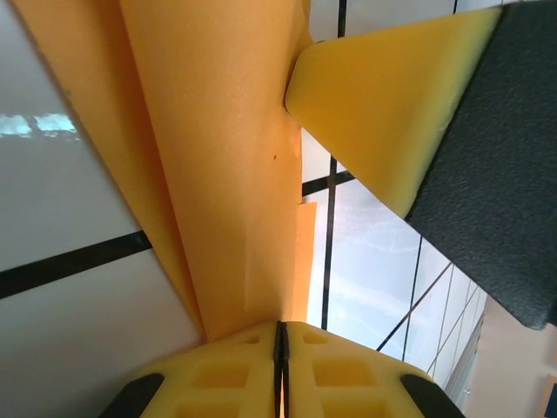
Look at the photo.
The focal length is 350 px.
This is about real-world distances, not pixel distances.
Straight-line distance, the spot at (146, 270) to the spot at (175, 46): 4.0 cm.
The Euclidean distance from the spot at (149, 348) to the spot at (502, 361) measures 70.0 cm.
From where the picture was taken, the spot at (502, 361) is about 58.5 cm away.
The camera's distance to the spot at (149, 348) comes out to 6.9 cm.
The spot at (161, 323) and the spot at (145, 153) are 3.5 cm apart.
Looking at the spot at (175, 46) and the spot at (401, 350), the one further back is the spot at (401, 350).
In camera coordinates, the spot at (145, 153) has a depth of 6.0 cm.
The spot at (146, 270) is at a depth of 6.5 cm.
